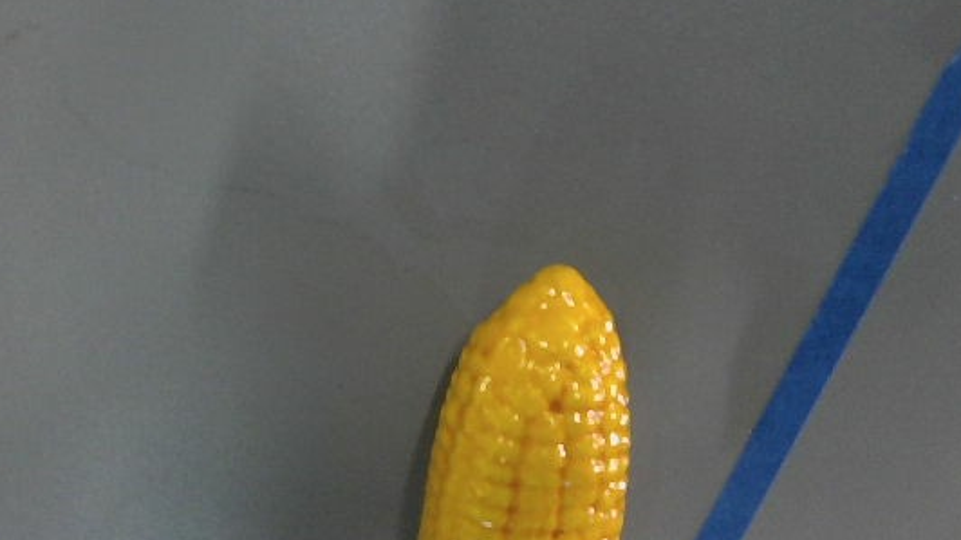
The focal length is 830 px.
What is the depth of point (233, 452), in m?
0.199
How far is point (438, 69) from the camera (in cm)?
17.6
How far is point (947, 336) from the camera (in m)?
0.184
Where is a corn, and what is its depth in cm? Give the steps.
Pixel: (524, 512)
Endpoints: (433, 452), (625, 482)
Apparent size = √((625 - 433)² + (482 - 452)²) = 194 px
Actual size ≈ 3.9 cm
Distance from the camera = focal length · actual size / apparent size = 830 · 3.9 / 194 = 16.7 cm
